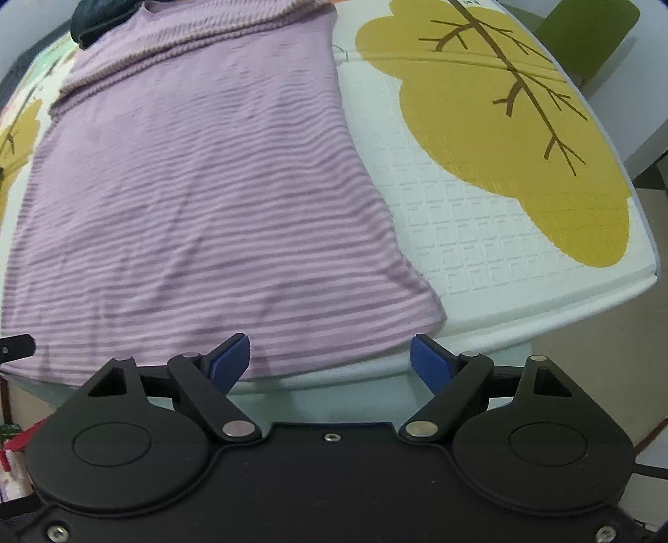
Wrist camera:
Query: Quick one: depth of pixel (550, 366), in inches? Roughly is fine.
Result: around 3 inches
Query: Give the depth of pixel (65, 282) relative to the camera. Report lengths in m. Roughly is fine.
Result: around 0.21 metres
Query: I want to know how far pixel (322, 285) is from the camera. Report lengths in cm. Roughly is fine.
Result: around 19 centimetres
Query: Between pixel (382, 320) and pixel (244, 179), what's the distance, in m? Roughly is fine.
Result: around 0.14 metres
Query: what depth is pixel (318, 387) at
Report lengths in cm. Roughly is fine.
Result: around 18 centimetres
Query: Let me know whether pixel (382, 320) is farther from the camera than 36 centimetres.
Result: no
